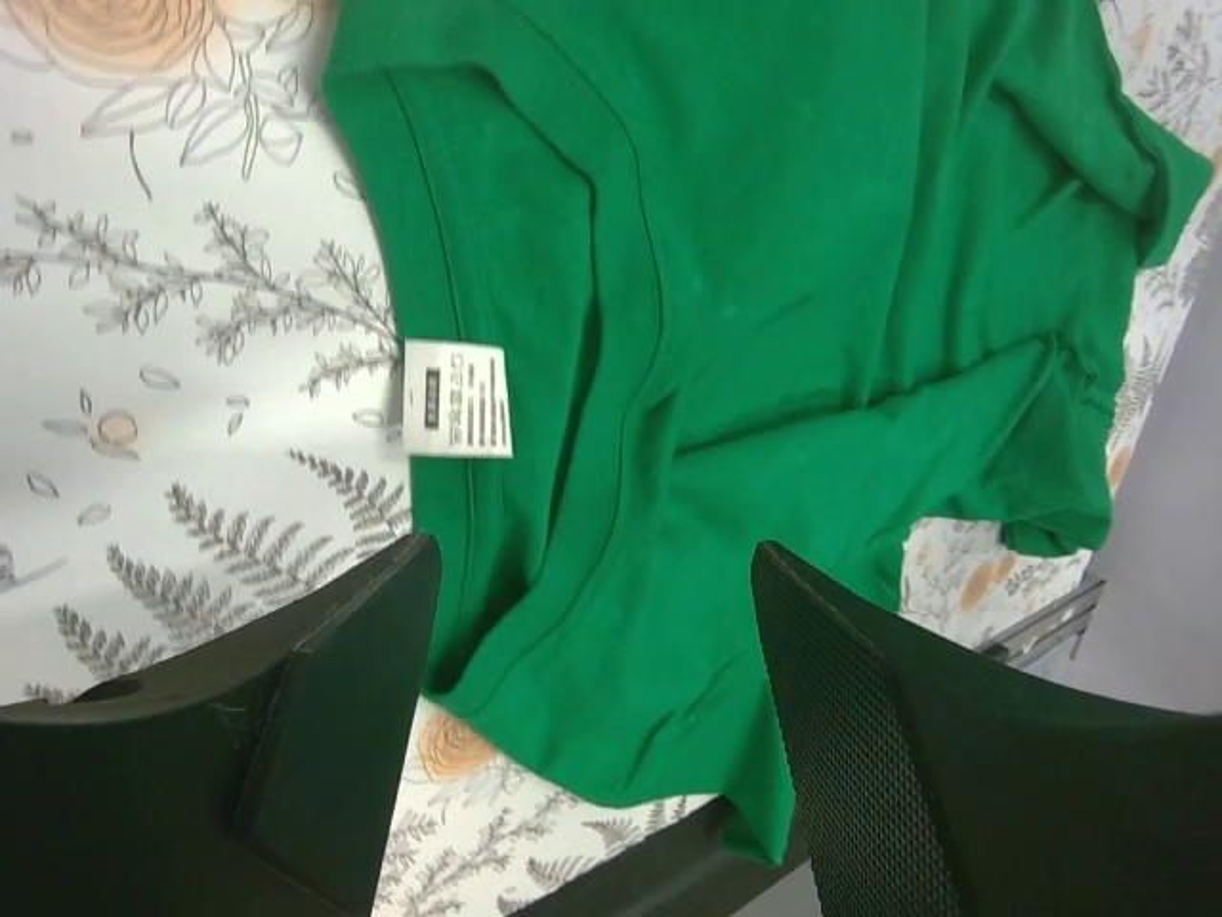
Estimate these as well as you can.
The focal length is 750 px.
in this photo, which way does the white neck label have to slide to end up at the t-shirt at (802, 251): right or left?

right

Looking at the gripper camera image, is the white neck label narrower than 0.6 inches? True or false?

false

Looking at the frame, which way is the white neck label from the t-shirt at (802, 251), up or down?

down

